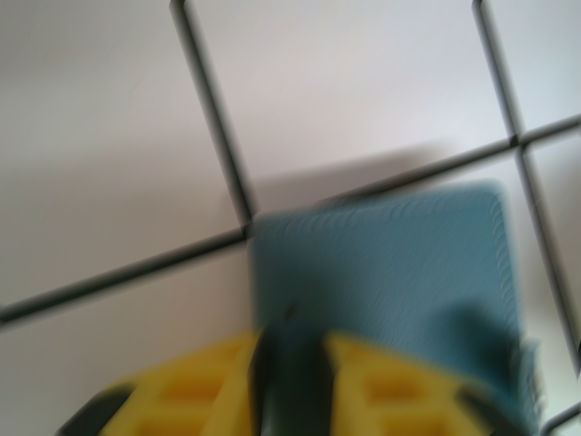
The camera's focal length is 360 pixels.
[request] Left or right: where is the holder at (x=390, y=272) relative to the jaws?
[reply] Right.
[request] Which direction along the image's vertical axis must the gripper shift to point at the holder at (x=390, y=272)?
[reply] Up.
